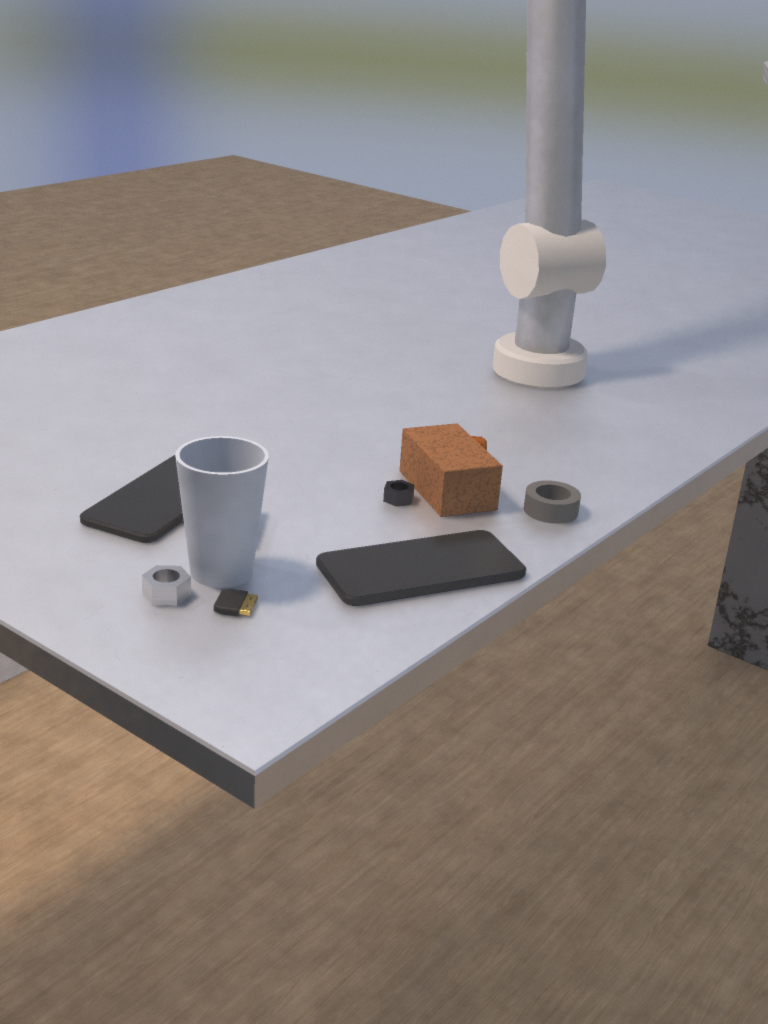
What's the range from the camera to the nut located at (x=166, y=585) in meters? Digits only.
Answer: 0.94
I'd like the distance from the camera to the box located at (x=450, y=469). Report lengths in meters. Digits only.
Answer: 1.09
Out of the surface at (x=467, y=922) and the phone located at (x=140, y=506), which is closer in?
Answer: phone located at (x=140, y=506)
